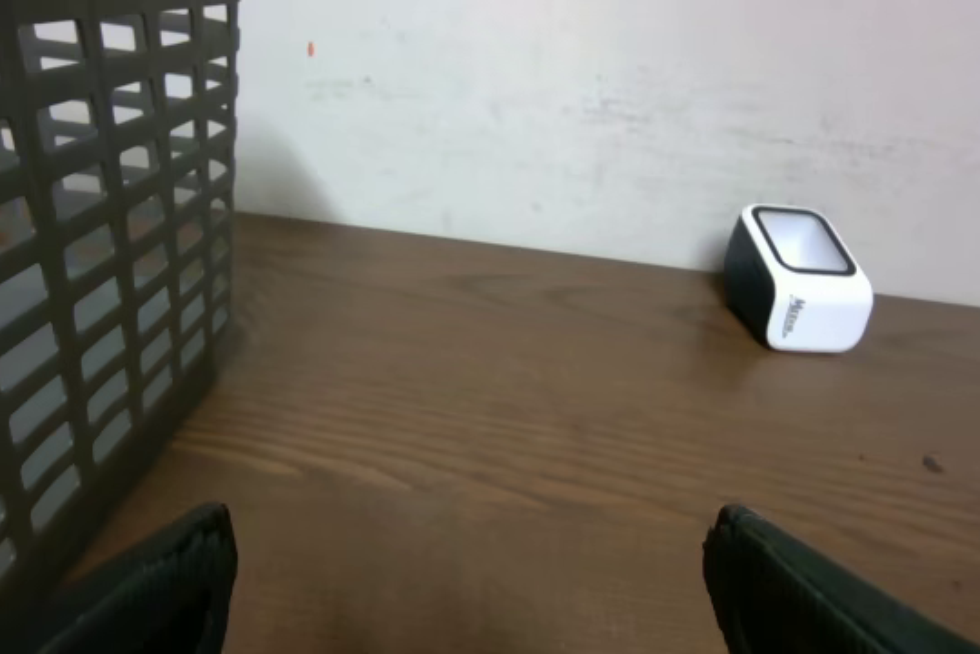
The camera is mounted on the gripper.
Q1. Left or right of the gripper: the basket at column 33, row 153?
[a] right
[b] left
A1. [b] left

Q2. How far forward of the tool tip is the basket, along the tool axis?
[a] 10.8 centimeters
[b] 1.0 centimeters
[c] 5.0 centimeters
[d] 2.3 centimeters
A2. [a] 10.8 centimeters

Q3. tell me up or down in the wrist image to point at the basket
[a] down
[b] up
A3. [b] up

